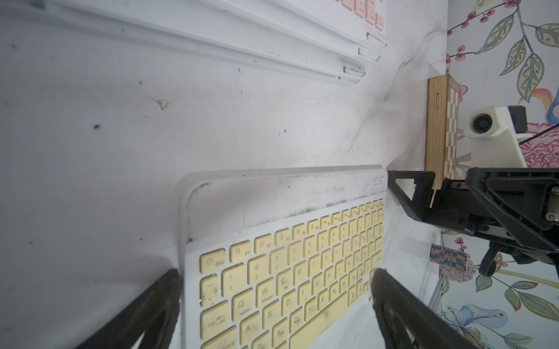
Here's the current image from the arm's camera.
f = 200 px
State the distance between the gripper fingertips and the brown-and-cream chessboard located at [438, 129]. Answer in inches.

Approximately 16.5 inches

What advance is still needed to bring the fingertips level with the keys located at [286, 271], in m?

Approximately 0.030 meters

